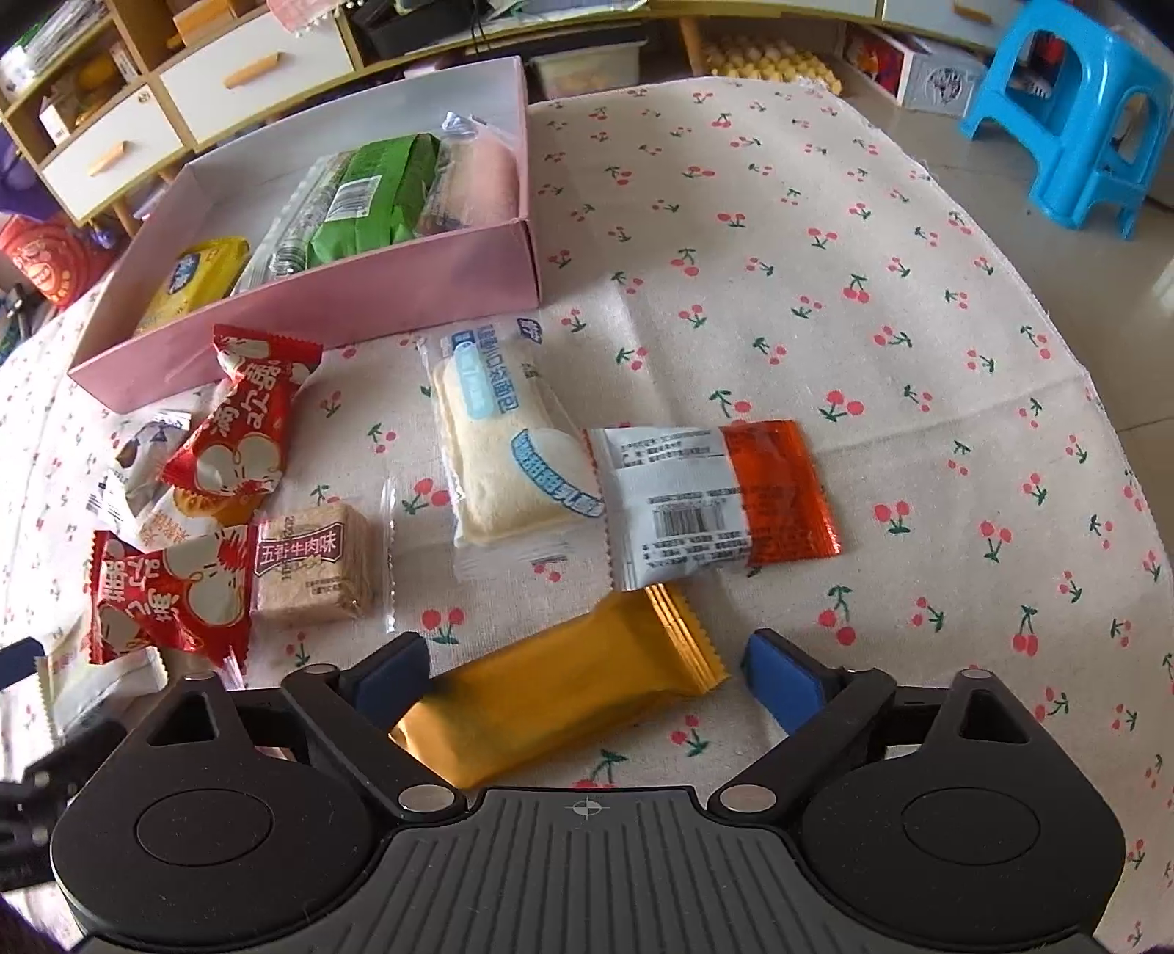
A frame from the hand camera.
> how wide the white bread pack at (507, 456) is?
About 4.3 cm.
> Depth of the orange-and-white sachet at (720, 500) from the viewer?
About 15.7 cm.
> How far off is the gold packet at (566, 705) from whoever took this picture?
About 14.1 cm.
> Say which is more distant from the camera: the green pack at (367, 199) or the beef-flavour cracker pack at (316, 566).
The green pack.
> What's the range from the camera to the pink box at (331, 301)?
About 18.9 cm.
